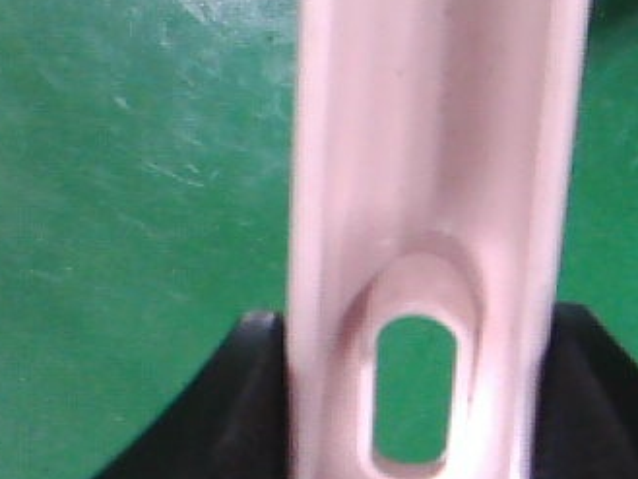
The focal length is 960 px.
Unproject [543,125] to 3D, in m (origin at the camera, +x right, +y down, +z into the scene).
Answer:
(0.026, -0.013, 0.110)

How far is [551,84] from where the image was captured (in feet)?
0.354

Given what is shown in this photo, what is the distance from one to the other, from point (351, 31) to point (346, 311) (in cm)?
3.5

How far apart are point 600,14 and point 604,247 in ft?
0.192

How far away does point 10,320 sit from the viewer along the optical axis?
0.263 meters

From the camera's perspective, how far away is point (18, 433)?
0.971 ft

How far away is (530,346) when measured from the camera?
0.109m

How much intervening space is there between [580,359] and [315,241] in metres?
0.033

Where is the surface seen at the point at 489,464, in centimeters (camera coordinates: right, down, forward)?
(1.4, 1.9, 8.2)

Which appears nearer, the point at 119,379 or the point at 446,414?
the point at 446,414

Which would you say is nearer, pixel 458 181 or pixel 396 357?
pixel 458 181

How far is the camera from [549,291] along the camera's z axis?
112 millimetres

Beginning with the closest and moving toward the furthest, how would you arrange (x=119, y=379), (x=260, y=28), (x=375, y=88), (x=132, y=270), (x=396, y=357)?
(x=375, y=88), (x=260, y=28), (x=396, y=357), (x=132, y=270), (x=119, y=379)

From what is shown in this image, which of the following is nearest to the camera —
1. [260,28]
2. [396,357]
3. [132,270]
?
[260,28]

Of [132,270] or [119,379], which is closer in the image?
[132,270]

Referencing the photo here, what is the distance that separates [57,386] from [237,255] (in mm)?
77

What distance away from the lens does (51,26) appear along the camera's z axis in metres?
0.201

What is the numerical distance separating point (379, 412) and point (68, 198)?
8.8 cm

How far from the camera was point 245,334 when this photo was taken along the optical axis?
11.1 cm

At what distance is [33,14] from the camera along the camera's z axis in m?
0.200

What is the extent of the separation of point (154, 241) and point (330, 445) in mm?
155

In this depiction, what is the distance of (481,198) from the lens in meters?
0.117

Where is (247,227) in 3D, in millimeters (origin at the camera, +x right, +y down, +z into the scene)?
(-17, -3, 227)
